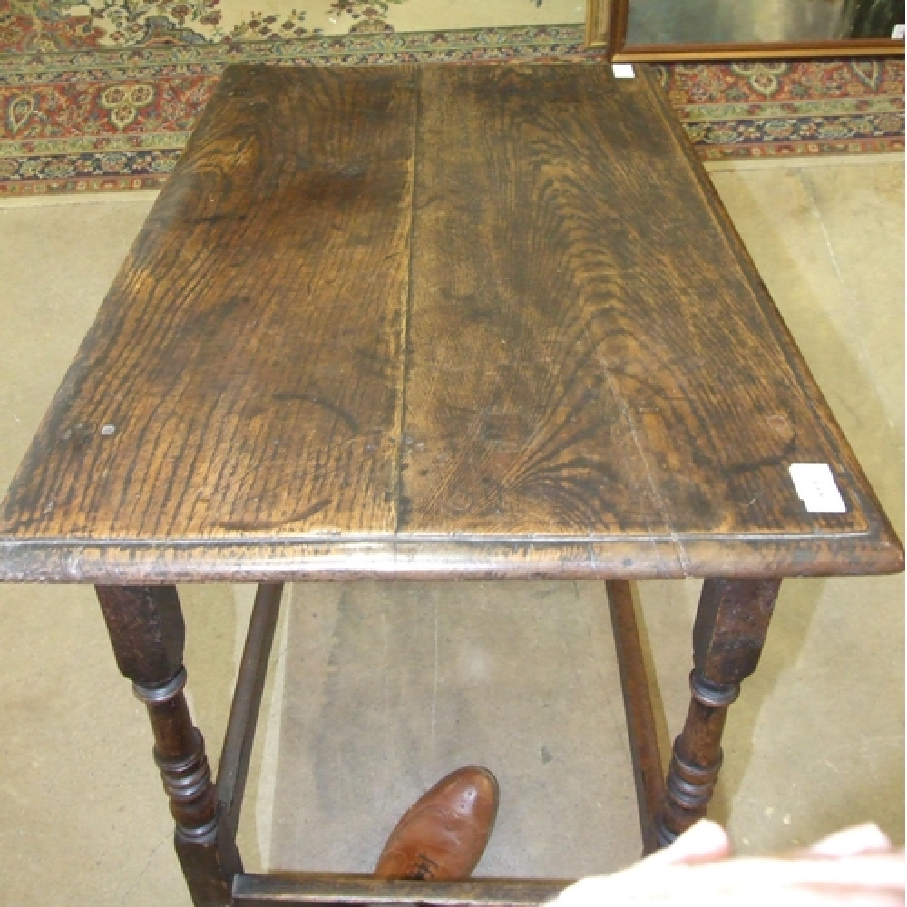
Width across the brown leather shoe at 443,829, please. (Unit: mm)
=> 100 mm
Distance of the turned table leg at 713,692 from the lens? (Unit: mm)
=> 1444 mm
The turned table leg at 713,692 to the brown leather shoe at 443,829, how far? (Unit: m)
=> 0.435 m
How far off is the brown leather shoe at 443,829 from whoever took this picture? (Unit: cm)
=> 173.0 cm
